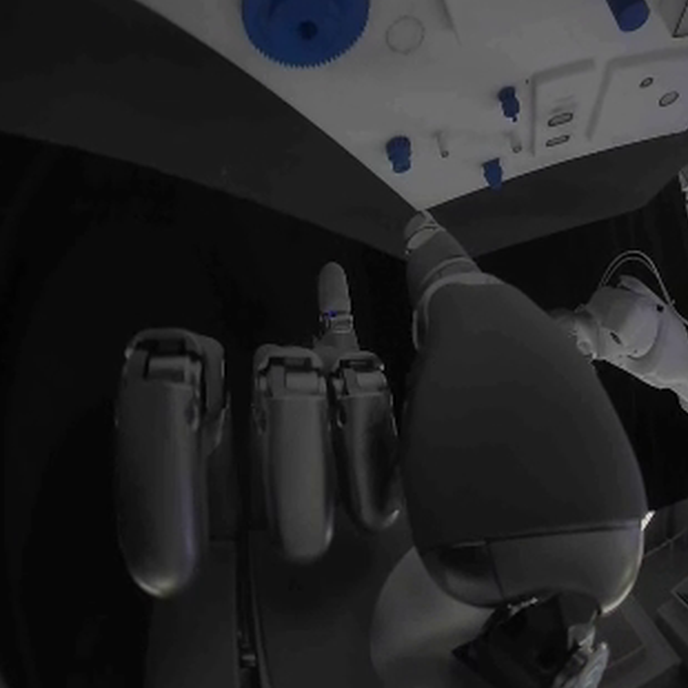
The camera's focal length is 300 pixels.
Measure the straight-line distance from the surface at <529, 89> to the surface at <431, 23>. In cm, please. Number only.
10.6

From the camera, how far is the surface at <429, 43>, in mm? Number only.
136

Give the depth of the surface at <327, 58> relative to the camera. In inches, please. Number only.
5.1

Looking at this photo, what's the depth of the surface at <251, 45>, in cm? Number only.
12.9

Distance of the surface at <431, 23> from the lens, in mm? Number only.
123

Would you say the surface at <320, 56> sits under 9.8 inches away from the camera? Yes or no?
Yes

